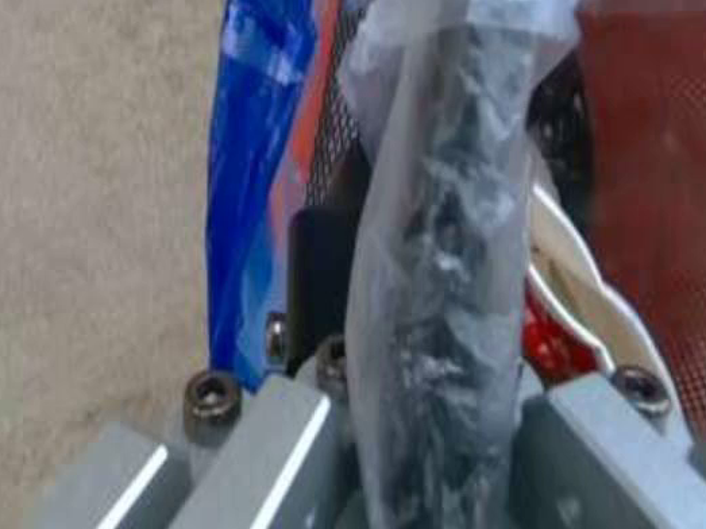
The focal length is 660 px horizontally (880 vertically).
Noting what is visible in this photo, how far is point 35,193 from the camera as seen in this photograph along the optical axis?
381 millimetres

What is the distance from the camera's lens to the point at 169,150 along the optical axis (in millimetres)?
410

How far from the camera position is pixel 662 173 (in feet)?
0.829

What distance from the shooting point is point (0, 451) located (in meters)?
0.372

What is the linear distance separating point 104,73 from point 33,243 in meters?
0.089

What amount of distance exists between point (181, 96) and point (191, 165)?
0.034 meters

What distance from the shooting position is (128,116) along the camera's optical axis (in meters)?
0.401

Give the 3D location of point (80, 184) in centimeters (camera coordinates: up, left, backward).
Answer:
(3.7, 16.6, -39.0)

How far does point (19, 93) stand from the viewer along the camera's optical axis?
378mm

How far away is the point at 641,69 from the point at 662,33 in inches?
0.48

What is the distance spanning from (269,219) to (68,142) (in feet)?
0.943

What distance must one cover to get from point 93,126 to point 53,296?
0.081 meters

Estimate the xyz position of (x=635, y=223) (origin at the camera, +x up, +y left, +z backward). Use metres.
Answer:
(0.013, -0.110, -0.264)

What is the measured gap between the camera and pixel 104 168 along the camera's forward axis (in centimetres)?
39.6

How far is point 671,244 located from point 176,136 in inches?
11.26

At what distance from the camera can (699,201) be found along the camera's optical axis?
0.243 m

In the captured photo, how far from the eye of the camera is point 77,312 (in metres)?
0.389

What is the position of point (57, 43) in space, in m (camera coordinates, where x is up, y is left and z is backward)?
(0.101, 0.181, -0.386)
